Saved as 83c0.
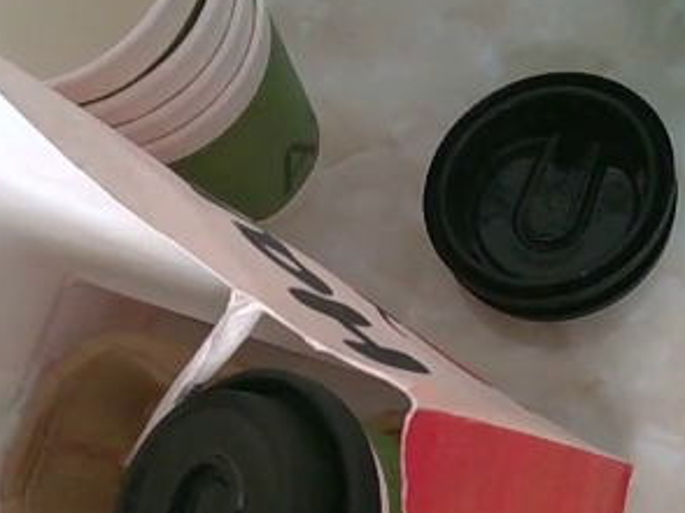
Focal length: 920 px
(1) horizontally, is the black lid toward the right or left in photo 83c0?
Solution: right
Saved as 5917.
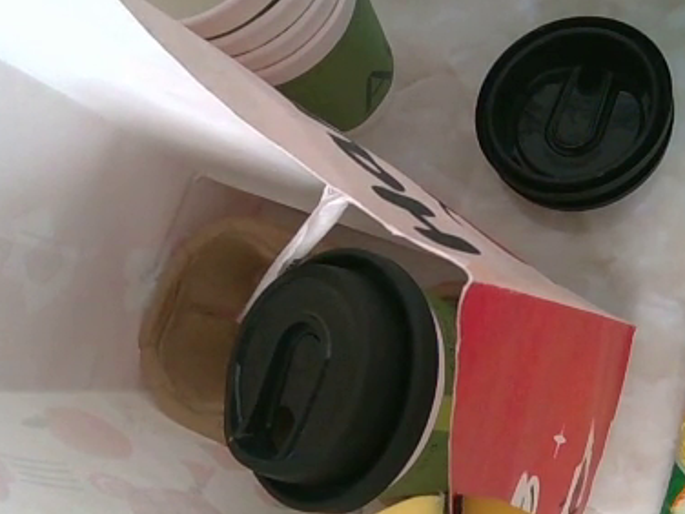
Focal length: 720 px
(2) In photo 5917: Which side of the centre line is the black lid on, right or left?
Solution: right
